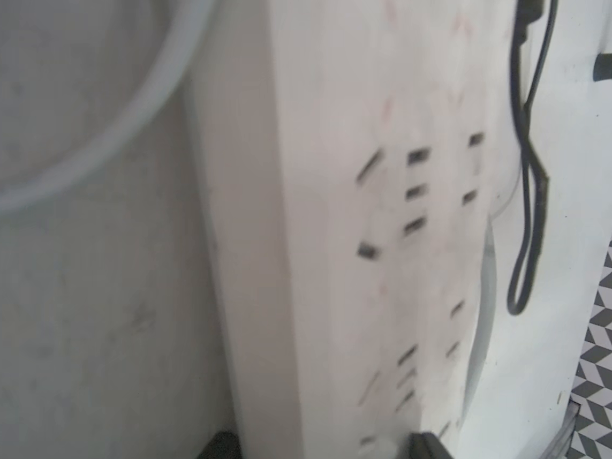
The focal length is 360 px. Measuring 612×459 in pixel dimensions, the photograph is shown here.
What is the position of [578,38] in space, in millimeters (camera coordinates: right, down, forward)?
(178, -118, 244)

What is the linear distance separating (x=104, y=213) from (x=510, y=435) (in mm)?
414

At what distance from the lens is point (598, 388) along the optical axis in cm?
53.7

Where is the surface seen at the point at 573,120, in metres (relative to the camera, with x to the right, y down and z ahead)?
(0.197, -0.076, 0.276)

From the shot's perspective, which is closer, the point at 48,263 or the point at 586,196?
the point at 48,263

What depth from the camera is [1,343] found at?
6.0 cm

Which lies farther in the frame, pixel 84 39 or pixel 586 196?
pixel 586 196

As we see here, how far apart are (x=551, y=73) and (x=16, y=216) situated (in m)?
0.277

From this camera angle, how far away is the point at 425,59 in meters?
0.061

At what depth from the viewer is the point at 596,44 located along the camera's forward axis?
0.887 feet

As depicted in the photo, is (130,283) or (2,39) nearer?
(2,39)

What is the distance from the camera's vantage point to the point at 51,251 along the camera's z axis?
0.061m

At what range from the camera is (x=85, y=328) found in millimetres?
70

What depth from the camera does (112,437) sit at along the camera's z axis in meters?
0.080

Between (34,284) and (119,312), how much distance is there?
1.8 cm

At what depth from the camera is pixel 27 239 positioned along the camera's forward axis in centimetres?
5.8

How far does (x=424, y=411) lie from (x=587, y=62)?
292 millimetres
